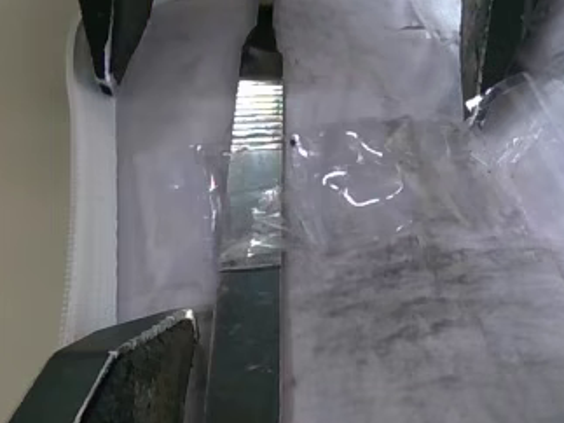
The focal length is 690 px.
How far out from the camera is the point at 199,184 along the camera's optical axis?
5.28 inches

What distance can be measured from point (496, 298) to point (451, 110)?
0.05 m

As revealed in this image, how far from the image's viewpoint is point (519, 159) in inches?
5.14

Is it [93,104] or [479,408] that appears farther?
[93,104]

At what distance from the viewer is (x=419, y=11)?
17.0 centimetres

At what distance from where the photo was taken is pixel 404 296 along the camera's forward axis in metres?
0.11

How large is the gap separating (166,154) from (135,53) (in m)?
0.03

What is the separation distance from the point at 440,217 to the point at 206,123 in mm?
53

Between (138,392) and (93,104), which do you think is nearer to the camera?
(138,392)

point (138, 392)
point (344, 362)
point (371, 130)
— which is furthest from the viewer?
point (371, 130)

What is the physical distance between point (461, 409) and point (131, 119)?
88 mm

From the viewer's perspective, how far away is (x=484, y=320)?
110 millimetres

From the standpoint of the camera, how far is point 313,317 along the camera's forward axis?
11.2 cm

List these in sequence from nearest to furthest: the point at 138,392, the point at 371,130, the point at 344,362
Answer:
the point at 138,392, the point at 344,362, the point at 371,130

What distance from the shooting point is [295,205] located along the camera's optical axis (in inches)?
5.03

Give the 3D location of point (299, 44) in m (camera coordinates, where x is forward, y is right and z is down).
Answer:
(0.164, 0.004, -0.038)

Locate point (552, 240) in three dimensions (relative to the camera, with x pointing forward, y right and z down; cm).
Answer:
(11.8, 4.8, 0.5)

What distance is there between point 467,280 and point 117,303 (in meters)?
0.06

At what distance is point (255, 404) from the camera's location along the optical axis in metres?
0.10

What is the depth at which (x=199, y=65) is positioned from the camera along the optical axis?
15.8 cm

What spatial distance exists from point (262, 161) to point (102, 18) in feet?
0.14

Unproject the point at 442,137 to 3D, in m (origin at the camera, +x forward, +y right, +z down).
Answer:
(0.139, 0.033, -0.015)

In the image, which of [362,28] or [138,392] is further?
[362,28]
